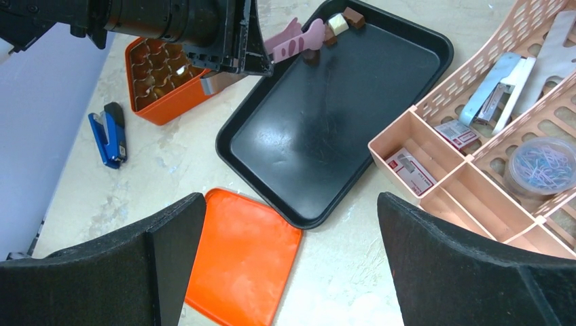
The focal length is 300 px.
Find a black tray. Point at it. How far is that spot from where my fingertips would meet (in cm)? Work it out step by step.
Where the fingertips would meet: pixel (290, 198), depth ≈ 15.0 cm
Black tray: pixel (301, 128), depth ≈ 47.8 cm
Ahead = object depth − fingertip depth = 47.8 − 15.0 = 32.8 cm
Right of the fingertips ≈ 1.4 cm
Down from the fingertips ≈ -7.9 cm
Straight-line distance = √(ahead² + right² + down²) = √(32.8² + 1.4² + (-7.9)²) = 33.8 cm
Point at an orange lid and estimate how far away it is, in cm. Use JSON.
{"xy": [248, 244], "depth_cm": 45.6}
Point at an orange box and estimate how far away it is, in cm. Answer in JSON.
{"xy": [162, 98], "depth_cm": 53.2}
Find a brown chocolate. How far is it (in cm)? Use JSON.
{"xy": [354, 18], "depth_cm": 47.2}
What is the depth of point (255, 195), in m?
0.476
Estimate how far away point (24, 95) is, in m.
0.640
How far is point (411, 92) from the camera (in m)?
0.427
